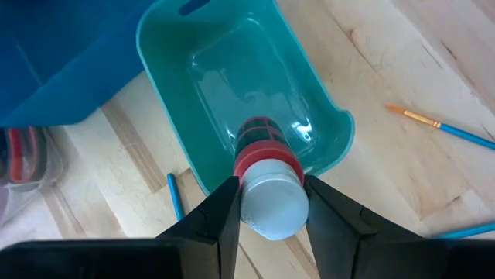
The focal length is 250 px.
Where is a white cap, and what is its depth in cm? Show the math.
Location: (274, 198)
Endpoints: (274, 159), (274, 239)
Apparent span = 239 - 159 = 80 px
True span ~ 3.2 cm
Distance = focal length * true span / apparent span = 250 * 3.2 / 80 = 10.0 cm
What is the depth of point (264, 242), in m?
0.21
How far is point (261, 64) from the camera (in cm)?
21.7
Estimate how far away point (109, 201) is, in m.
0.23
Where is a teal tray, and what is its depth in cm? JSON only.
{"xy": [230, 70], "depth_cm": 22.0}
